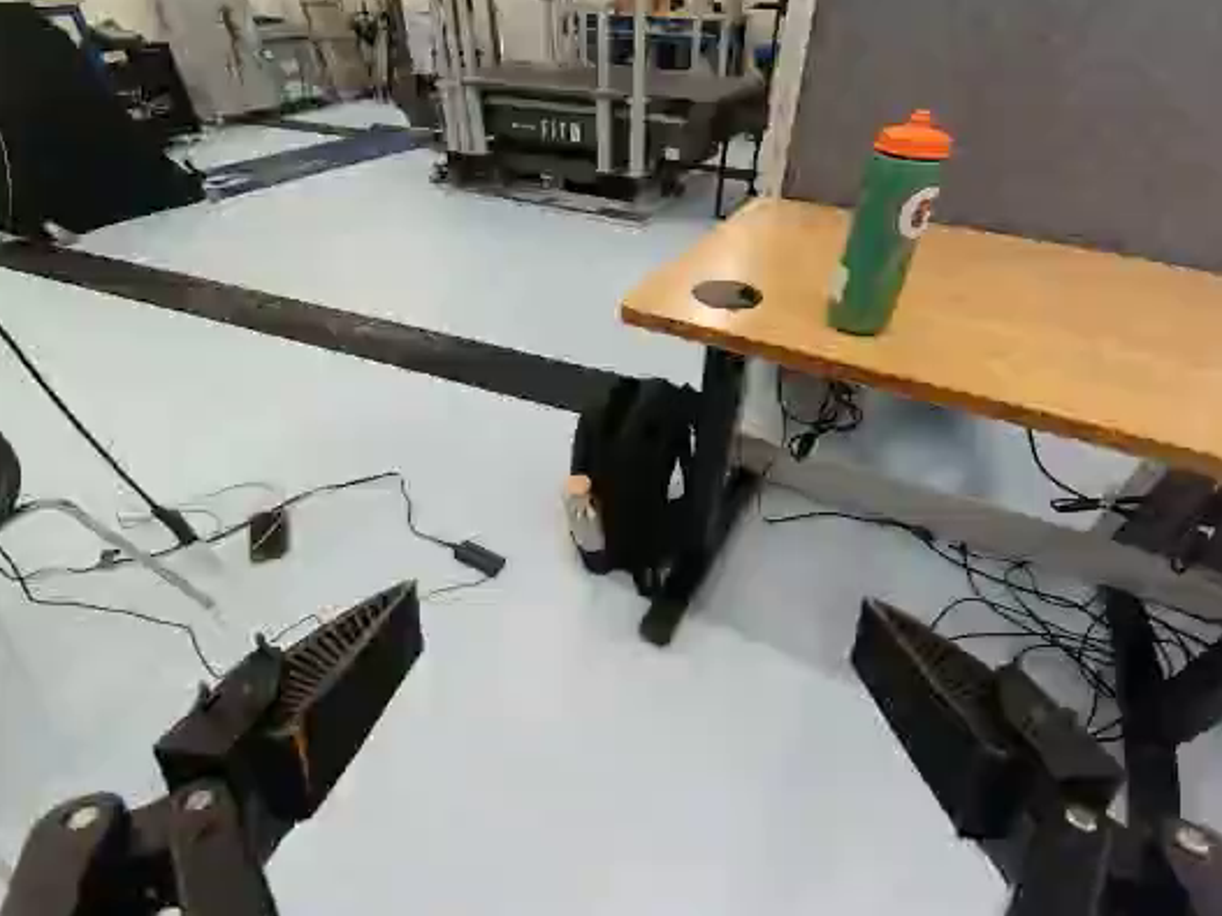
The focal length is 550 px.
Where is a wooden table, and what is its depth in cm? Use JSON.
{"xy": [1125, 330], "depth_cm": 68.6}
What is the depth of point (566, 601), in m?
1.179
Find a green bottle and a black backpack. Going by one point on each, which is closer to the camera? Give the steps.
Green bottle: pixel (886, 228), depth ≈ 55.7 cm
Black backpack: pixel (629, 476), depth ≈ 107.1 cm
Comparison: 55.7 < 107.1
Closer: green bottle
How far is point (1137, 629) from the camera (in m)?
1.108
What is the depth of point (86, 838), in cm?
9.2
